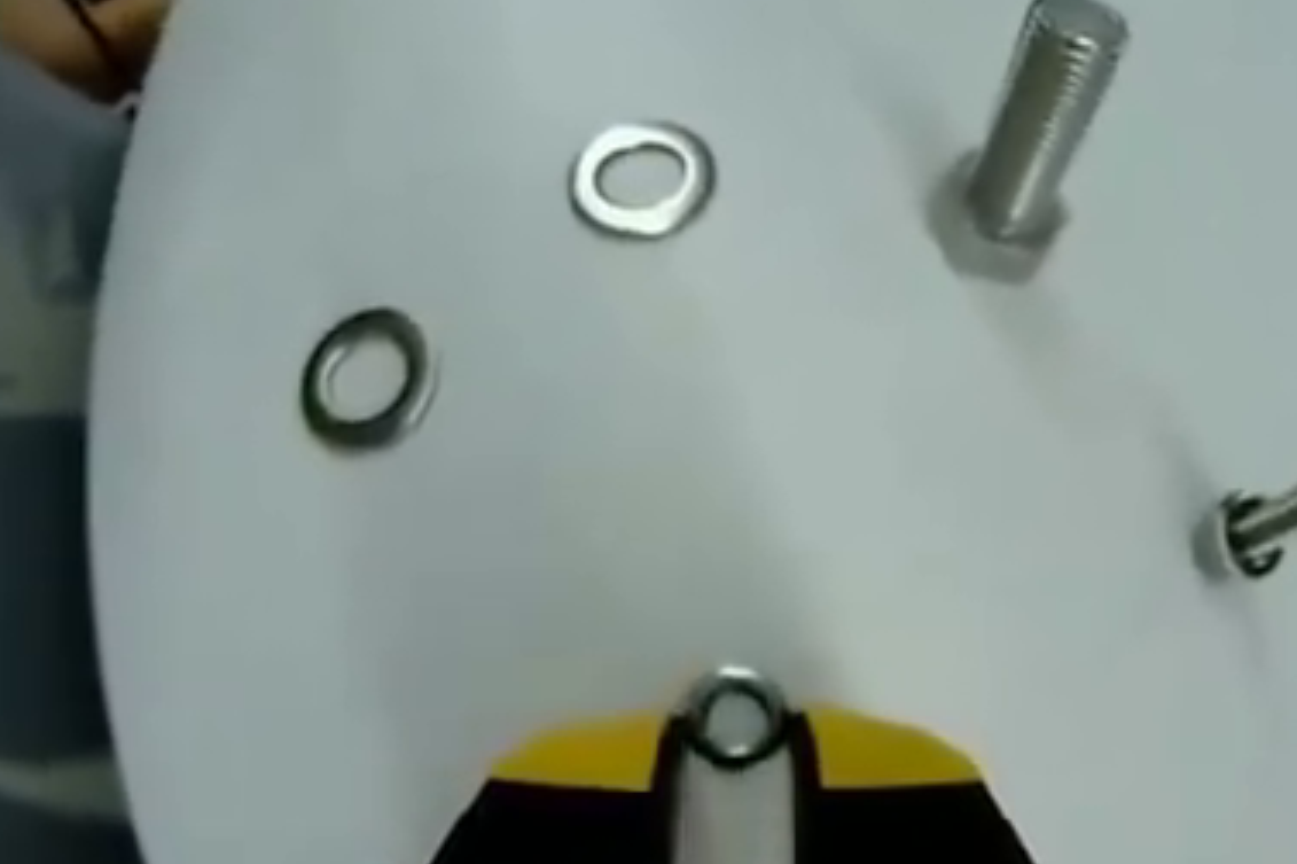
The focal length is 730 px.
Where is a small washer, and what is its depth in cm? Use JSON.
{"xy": [665, 215], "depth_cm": 16.9}
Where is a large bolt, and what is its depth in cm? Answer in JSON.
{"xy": [995, 215], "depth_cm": 14.7}
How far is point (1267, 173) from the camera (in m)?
0.173
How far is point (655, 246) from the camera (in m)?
0.167
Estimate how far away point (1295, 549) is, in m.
0.128
